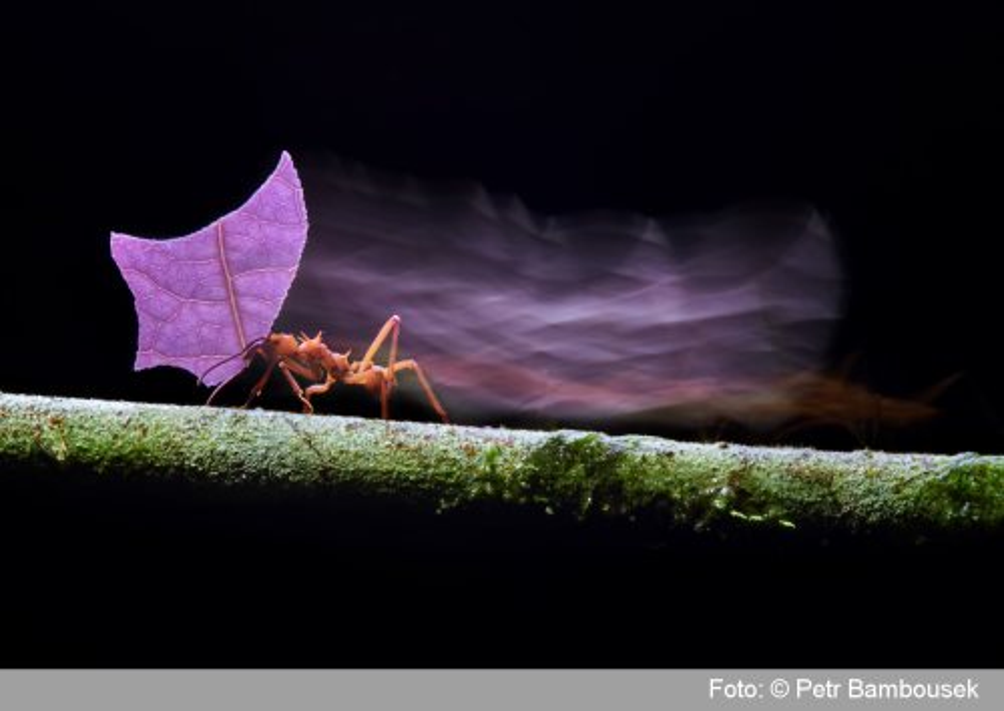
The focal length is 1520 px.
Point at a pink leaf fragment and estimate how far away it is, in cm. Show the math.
Position in the image: (217, 280)
Endpoints: (135, 368), (302, 189)
Size in the image = √((302 − 135)² + (368 − 189)²) = 245 px
Physical size ≈ 1.4 cm
Depth = focal length × physical size ÷ size in the image = 1520 × 1.4 ÷ 245 = 8.7 cm
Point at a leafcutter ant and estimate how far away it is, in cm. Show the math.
Position in the image: (330, 368)
Endpoints: (203, 374), (424, 374)
Size in the image = 424 − 203 = 221 px
Physical size ≈ 1.4 cm
Depth = focal length × physical size ÷ size in the image = 1520 × 1.4 ÷ 221 = 9.6 cm
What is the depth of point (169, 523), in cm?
7.5
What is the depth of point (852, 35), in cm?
12.5
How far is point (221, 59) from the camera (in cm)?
12.0
